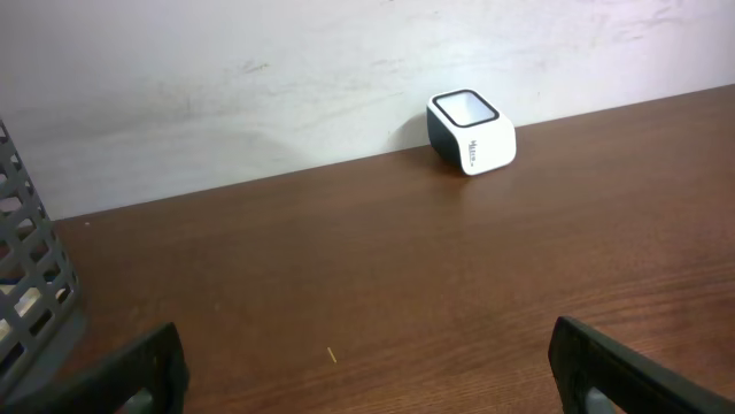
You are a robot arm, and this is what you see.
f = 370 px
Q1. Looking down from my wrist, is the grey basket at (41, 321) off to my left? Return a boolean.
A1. true

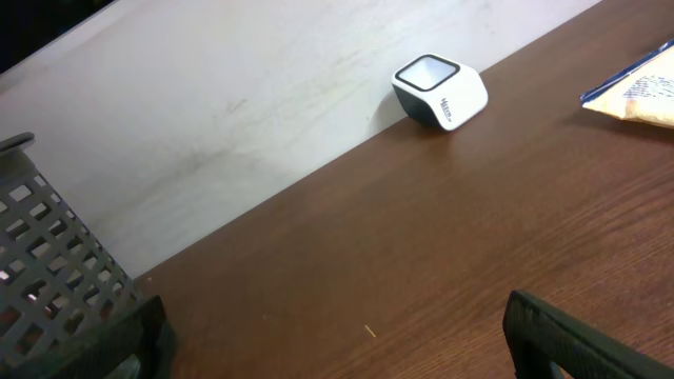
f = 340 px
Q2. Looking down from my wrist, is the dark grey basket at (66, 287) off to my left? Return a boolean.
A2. true

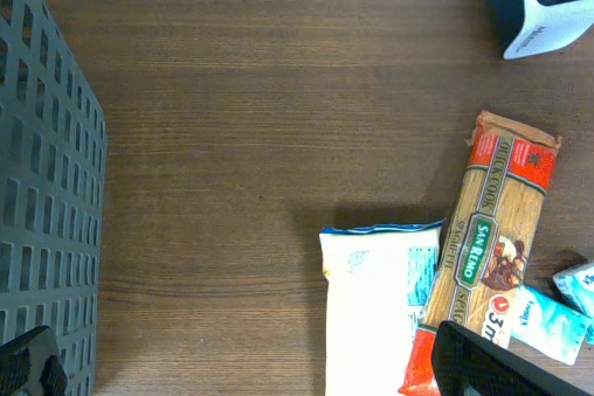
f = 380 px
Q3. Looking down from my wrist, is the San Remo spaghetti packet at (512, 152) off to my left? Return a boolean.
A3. false

